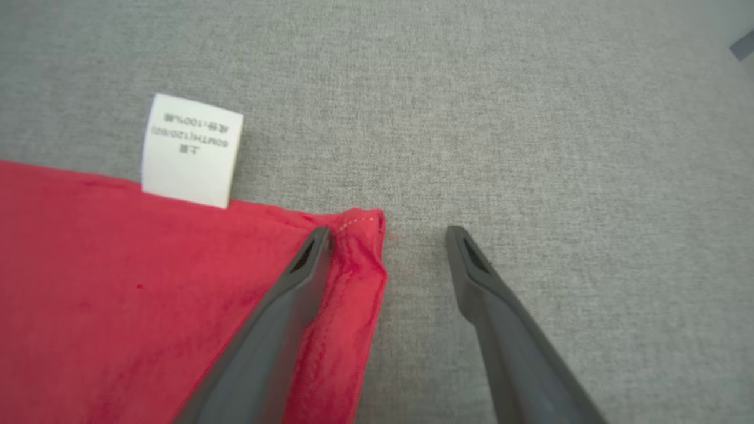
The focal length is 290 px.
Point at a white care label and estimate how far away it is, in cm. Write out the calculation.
Pixel: (192, 137)
Opposite edges: (180, 199), (199, 102)
Apparent size = √((199 - 180)² + (199 - 102)²) = 99 px
True size ≈ 3.3 cm
Distance from the camera = focal length × true size / apparent size = 290 × 3.3 / 99 = 9.7 cm
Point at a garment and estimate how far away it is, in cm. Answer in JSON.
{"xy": [139, 271], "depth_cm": 9.0}
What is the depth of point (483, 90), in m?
0.134
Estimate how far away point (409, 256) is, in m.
0.102
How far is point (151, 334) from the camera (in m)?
0.084
